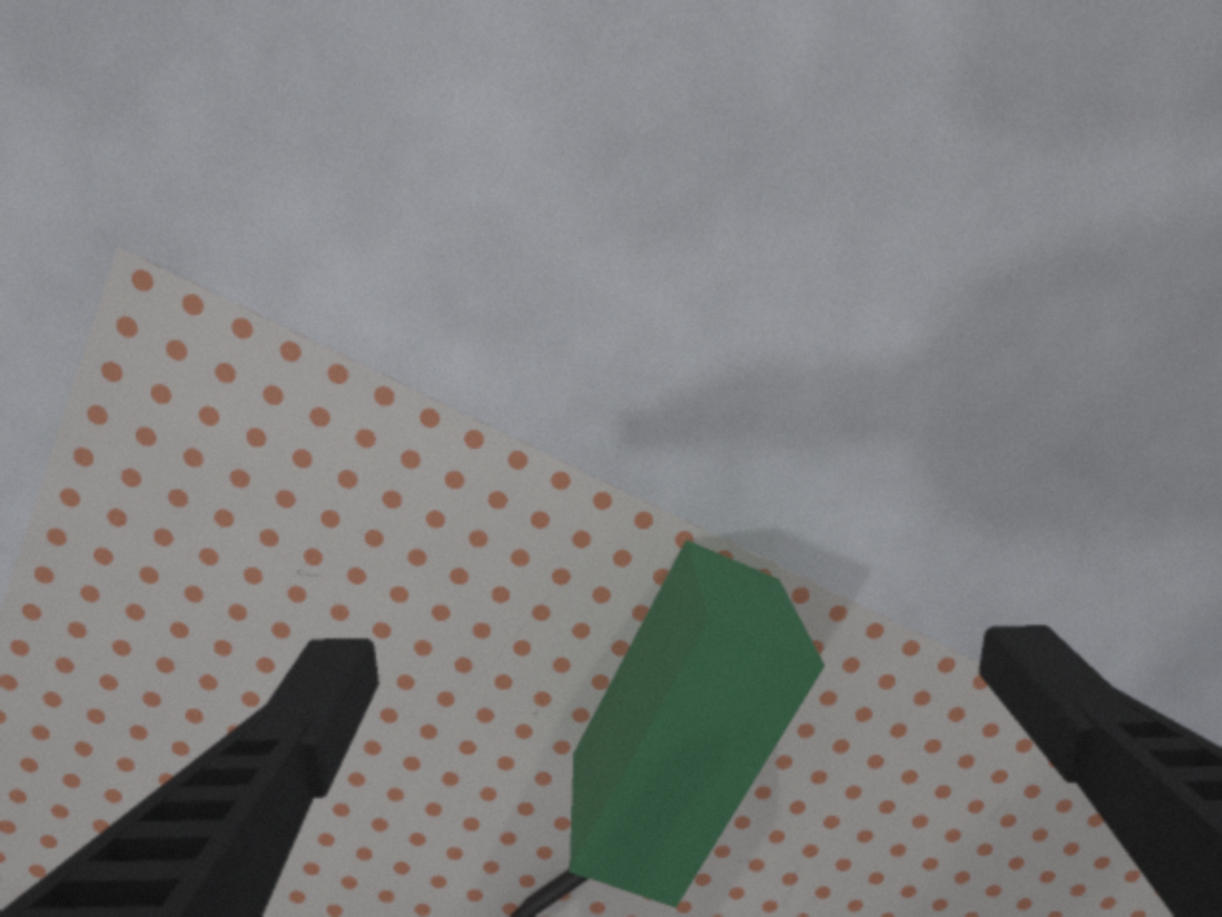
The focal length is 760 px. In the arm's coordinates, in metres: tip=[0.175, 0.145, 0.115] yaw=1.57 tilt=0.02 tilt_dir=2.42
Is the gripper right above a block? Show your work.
Block: at (686, 725)
Spot straight below the gripper: (640, 464)
Gap right in the picture ~ 0.008 m
Gap up in the picture ~ -0.049 m
Picture right, in the arm's axes = (cos(yaw), sin(yaw)) = (cos(1.57), sin(1.57)) = (0.001, 1.000)
Picture up, in the arm's axes = (-sin(yaw), cos(yaw)) = (-1.000, 0.001)
Move = gap right * picture right + gap up * picture up = 0.008 * (0.001, 1.000) + (-0.049) * (-1.000, 0.001) = (0.049, 0.008) m
Target = tip + move = (0.175, 0.145) + (0.049, 0.008) = (0.224, 0.153) m
Distance to move = sqrt(0.049**2 + 0.008**2) = 0.050 m
Lined up (within 0.02 m)? 0.050 >= 0.02, so no
